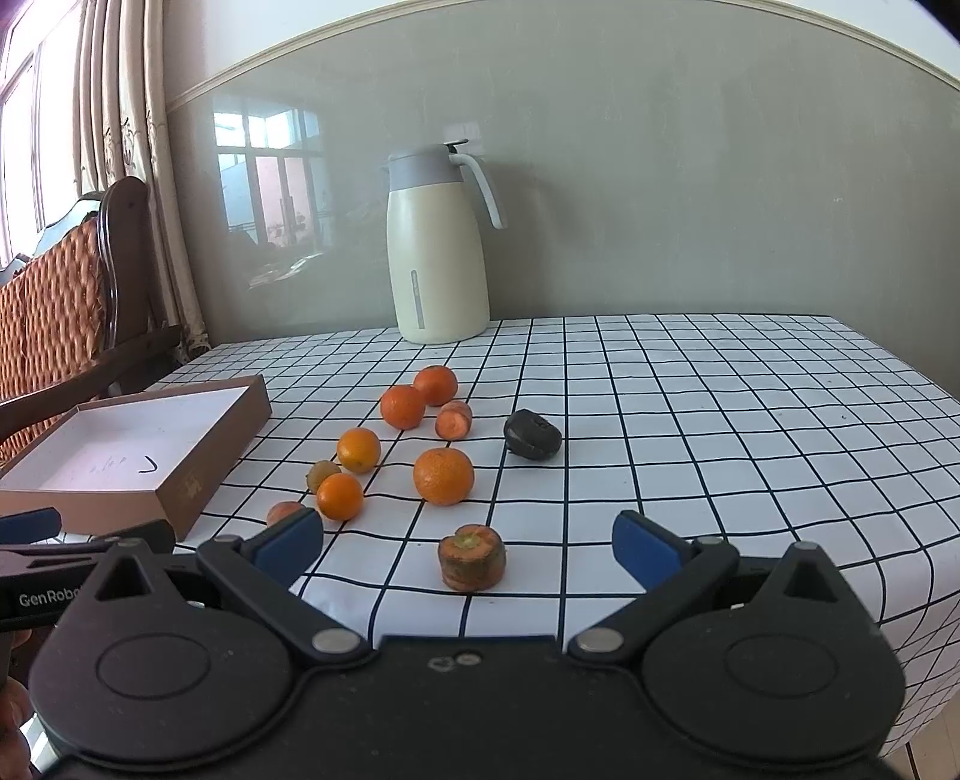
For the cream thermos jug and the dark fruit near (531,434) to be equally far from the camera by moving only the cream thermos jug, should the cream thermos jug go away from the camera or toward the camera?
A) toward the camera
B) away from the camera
A) toward the camera
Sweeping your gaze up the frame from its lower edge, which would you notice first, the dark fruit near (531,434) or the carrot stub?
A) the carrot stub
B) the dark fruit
A) the carrot stub
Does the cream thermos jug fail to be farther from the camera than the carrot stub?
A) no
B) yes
A) no
